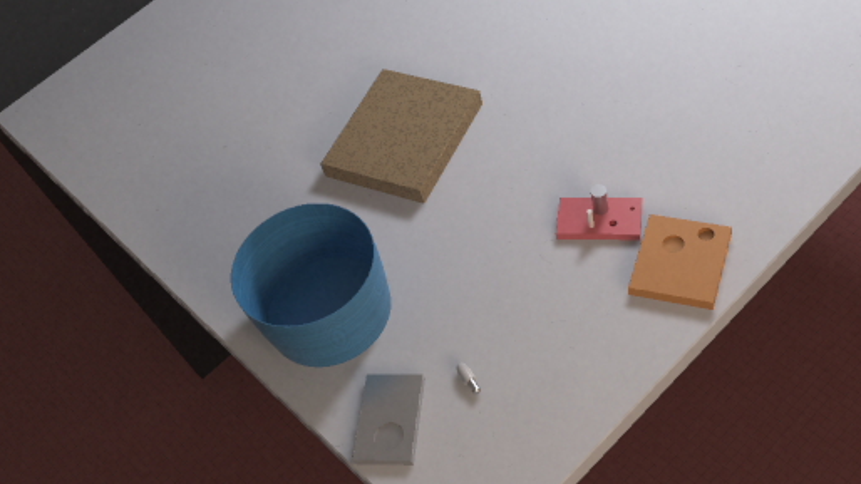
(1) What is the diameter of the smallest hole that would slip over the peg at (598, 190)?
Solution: roughly 1.6 cm
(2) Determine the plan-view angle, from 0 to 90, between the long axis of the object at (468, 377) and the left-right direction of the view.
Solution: roughly 62°
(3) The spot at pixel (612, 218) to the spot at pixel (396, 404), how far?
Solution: roughly 28.8 cm
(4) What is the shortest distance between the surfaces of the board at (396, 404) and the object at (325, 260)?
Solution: roughly 2.8 cm
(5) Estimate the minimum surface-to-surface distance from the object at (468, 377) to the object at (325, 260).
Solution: roughly 9.1 cm
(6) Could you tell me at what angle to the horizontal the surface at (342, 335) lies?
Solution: roughly 86°
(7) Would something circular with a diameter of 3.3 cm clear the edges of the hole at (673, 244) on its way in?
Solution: no
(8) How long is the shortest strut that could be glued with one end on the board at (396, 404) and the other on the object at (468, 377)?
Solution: roughly 3.2 cm
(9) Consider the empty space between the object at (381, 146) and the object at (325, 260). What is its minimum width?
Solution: roughly 8.7 cm
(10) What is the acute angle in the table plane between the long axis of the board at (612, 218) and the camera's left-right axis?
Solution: roughly 9°
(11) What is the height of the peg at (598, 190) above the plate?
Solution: roughly 3.0 cm
